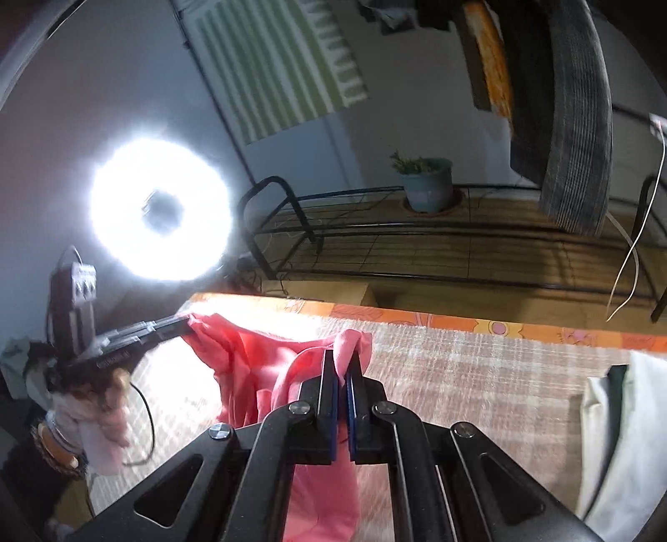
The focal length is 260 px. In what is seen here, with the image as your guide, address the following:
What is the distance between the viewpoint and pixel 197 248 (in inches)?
17.99

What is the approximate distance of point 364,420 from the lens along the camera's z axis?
7.3 cm

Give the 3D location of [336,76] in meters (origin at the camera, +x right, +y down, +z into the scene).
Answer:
(-0.001, -0.532, 0.478)

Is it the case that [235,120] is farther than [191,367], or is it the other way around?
[235,120]

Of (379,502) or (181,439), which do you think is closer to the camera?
(379,502)

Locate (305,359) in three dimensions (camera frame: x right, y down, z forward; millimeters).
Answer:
(-17, 39, 133)

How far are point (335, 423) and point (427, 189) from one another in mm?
658

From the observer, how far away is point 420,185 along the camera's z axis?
0.607m

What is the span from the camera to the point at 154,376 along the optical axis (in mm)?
384

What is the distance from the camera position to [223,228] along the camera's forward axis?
457 mm

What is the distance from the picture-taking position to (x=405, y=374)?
235 millimetres

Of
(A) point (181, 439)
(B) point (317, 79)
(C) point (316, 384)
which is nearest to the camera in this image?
(C) point (316, 384)

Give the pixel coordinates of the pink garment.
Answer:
(250, 367)

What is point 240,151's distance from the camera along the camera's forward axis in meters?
0.786

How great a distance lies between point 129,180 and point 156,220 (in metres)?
0.100

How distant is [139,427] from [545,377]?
0.565m

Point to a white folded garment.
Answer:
[621,438]

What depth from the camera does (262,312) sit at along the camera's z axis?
1.393 ft

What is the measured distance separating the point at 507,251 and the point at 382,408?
918mm
